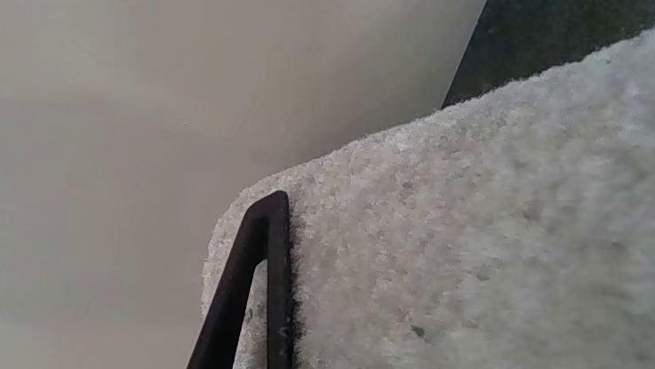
Prompt: which one is more distant point (627, 12) or point (291, 76)
Response: Point (627, 12)

Prompt: which one is more distant point (355, 64) or point (37, 15)
Response: Point (355, 64)

Prompt: which one is more distant point (129, 209) or point (537, 20)
Response: Point (537, 20)

Prompt: What is the distance between the camera and point (88, 119) in cm? A rough figure will do.
Response: 17 centimeters

